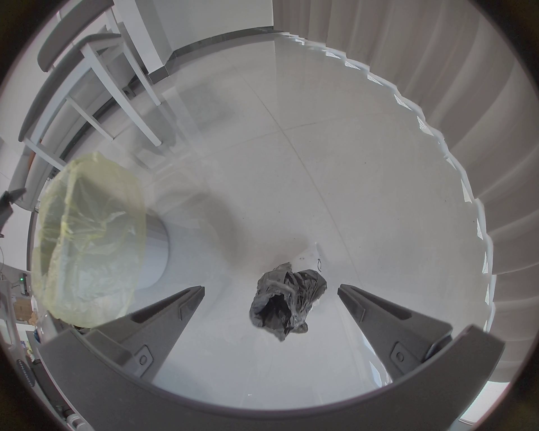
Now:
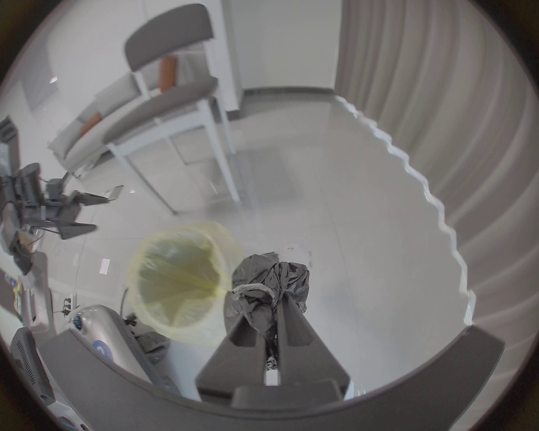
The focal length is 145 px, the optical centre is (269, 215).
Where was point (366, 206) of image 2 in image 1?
[323, 107]
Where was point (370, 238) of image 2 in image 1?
[337, 138]
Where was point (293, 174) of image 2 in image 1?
[223, 97]
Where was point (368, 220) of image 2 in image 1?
[329, 120]
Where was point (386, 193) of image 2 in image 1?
[348, 95]
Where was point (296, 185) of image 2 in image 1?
[226, 105]
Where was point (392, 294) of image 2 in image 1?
[392, 208]
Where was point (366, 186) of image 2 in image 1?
[319, 90]
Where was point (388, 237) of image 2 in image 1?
[363, 136]
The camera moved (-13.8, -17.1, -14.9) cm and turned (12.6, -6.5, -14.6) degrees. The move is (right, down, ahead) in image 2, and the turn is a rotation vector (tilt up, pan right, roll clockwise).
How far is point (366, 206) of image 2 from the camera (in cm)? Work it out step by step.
Same point in image 1: (323, 107)
Lens distortion: too large to triangulate
Depth ~ 60.0 cm
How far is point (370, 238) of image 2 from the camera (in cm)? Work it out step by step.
Same point in image 1: (337, 138)
Lens distortion: too large to triangulate
Depth ~ 52.1 cm
